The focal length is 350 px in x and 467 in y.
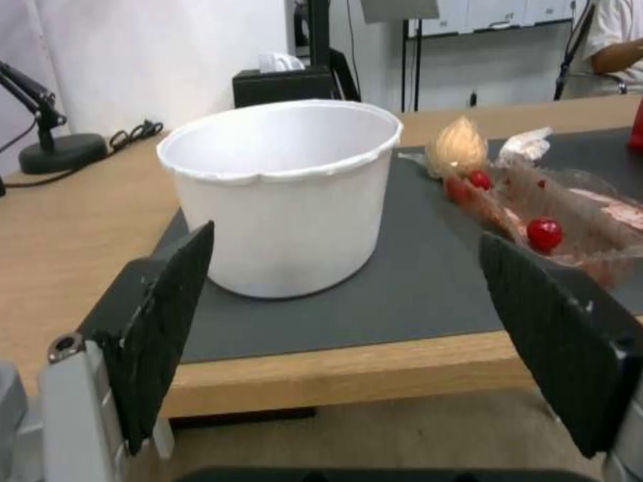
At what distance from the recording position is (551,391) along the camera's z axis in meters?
0.092

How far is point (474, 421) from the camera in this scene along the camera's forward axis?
1.128 metres

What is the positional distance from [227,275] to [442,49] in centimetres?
297.1

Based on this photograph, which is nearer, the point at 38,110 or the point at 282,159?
the point at 282,159

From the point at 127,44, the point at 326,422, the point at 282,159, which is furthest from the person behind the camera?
the point at 326,422

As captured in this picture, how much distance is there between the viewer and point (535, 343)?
0.319 ft

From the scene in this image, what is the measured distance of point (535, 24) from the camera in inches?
105.84

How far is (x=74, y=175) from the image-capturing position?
0.606 m

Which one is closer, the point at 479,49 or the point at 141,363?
the point at 141,363

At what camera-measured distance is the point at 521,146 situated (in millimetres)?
469

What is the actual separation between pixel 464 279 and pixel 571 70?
2.186 m

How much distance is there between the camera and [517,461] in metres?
1.026

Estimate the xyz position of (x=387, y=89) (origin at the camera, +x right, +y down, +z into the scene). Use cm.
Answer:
(55.9, -97.1, 295.0)

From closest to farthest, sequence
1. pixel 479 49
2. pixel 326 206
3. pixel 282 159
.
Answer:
pixel 326 206, pixel 282 159, pixel 479 49

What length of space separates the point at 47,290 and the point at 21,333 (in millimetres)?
52

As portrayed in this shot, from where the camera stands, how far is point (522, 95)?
2.956m

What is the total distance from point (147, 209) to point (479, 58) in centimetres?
302.9

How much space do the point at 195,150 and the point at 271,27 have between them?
493 mm

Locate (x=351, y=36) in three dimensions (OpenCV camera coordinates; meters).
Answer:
(0.241, -1.232, 2.768)

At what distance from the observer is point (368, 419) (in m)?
1.148

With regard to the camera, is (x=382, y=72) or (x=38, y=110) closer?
(x=38, y=110)

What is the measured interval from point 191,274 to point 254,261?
0.172m

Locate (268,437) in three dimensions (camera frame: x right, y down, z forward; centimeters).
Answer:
(-17.4, 48.0, 111.7)
